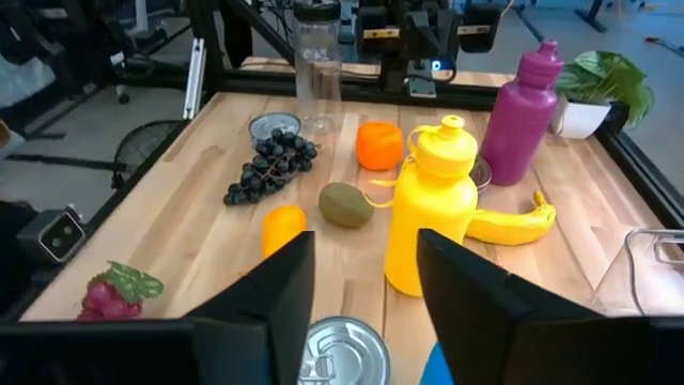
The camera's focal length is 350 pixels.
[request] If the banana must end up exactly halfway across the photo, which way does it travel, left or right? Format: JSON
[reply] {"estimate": "left"}
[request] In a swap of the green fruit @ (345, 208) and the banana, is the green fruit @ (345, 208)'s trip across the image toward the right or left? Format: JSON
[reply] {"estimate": "right"}
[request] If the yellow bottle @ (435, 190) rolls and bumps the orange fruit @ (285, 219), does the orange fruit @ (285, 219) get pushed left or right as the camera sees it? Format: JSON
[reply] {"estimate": "left"}
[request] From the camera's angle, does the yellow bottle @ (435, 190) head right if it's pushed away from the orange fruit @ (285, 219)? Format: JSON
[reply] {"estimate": "yes"}
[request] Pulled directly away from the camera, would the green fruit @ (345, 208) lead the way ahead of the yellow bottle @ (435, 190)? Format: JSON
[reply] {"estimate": "yes"}
